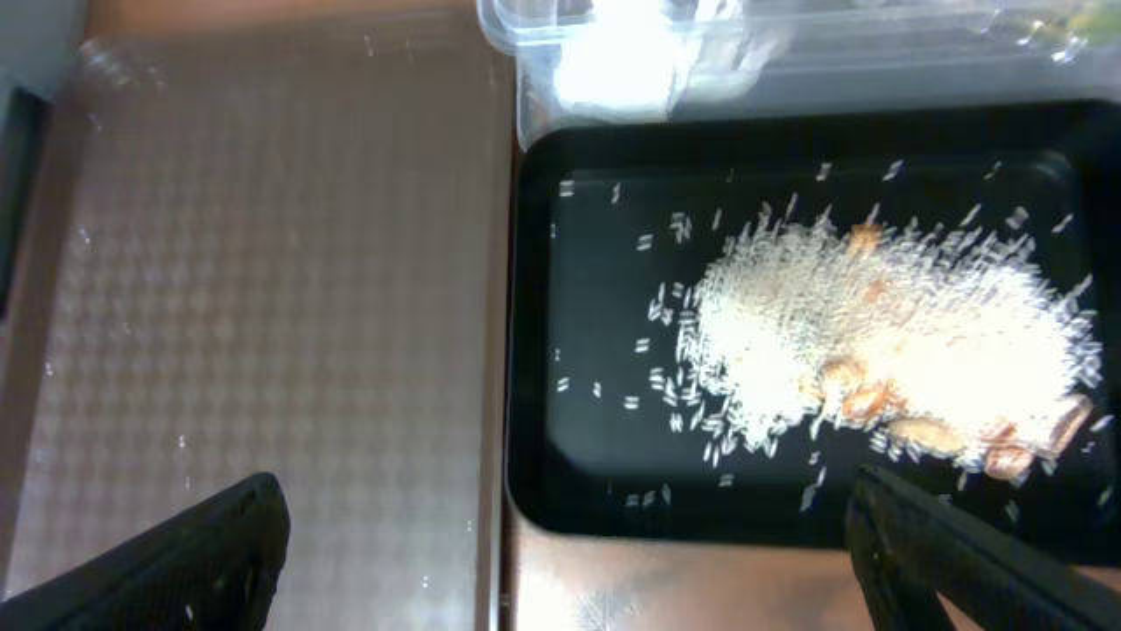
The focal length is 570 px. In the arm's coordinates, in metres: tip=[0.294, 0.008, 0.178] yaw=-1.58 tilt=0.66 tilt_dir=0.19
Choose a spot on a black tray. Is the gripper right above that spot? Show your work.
Black tray: pixel (598, 453)
Spot straight below the gripper: (616, 466)
Offset right in the picture ≈ -0.009 m
Offset up in the picture ≈ 0.007 m
Picture right, in the arm's axes = (cos(yaw), sin(yaw)) = (cos(-1.58), sin(-1.58)) = (-0.009, -1.000)
Picture up, in the arm's axes = (-sin(yaw), cos(yaw)) = (1.000, -0.009)
Move = offset right × picture right + offset up × picture up = -0.009 × (-0.009, -1.000) + 0.007 × (1.000, -0.009) = (0.007, 0.009) m
Goal = tip + move = (0.294, 0.008) + (0.007, 0.009) = (0.301, 0.017) m
Distance to move = √(0.007² + 0.009²) = 0.011 m
Lined up (within 0.02 m)? 0.011 < 0.02, so yes
